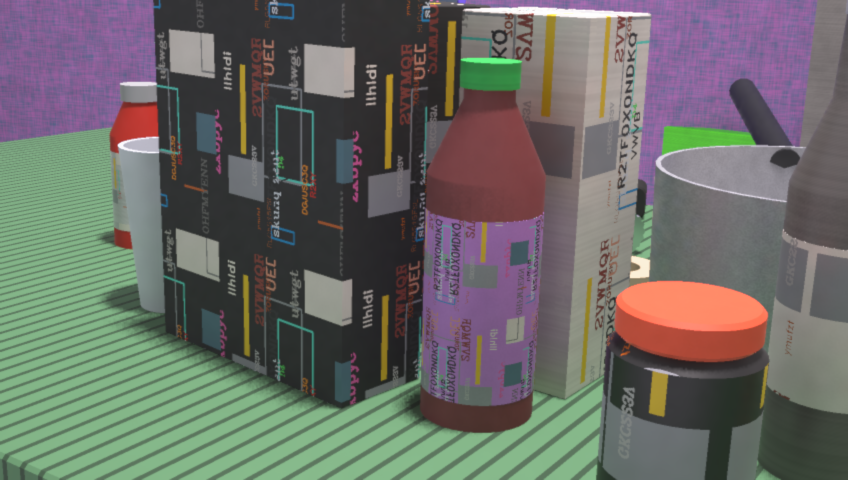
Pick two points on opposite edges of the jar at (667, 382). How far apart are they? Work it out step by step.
True size ≈ 6.2 cm
Edge pixels: (604, 377), (765, 390)
Apparent size = √((765 − 604)² + (390 − 377)²) = 162 px
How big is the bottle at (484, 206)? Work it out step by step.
True size ≈ 18.8 cm
Edge pixels: (473, 432), (492, 58)
Apparent size = √((492 − 473)² + (432 − 58)²) = 374 px
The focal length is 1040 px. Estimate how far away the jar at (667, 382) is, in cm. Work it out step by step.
Depth = focal length × true size ÷ apparent size = 1040 × 6.2 ÷ 162 = 39.8 cm
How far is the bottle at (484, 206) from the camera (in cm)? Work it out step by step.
Depth = focal length × true size ÷ apparent size = 1040 × 18.8 ÷ 374 = 52.3 cm
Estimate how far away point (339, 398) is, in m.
0.551
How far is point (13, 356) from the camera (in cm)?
61.1
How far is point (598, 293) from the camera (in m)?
0.583
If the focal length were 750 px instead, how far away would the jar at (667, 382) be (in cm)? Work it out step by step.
Depth = focal length × true size ÷ apparent size = 750 × 6.2 ÷ 162 = 28.7 cm
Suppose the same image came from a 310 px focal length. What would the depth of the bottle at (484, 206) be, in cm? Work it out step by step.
Depth = focal length × true size ÷ apparent size = 310 × 18.8 ÷ 374 = 15.6 cm
